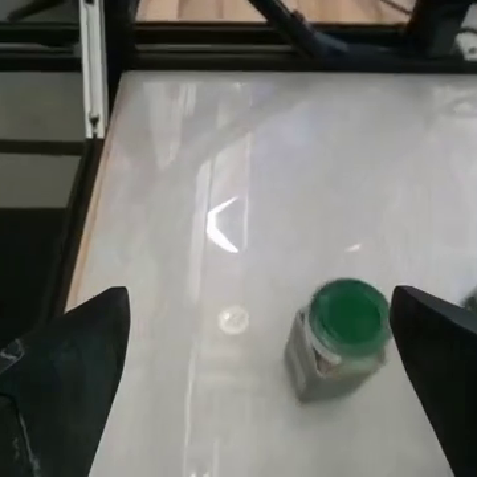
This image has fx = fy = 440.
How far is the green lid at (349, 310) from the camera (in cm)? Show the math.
Actual size ≈ 4.1 cm
Opposite edges: (349, 278), (349, 355)
Size in the image = 355 − 278 = 77 px
Depth = focal length × actual size ÷ size in the image = 440 × 4.1 ÷ 77 = 23.4 cm
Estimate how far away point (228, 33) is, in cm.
51.6
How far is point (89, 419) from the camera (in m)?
0.081
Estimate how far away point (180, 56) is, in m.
0.500
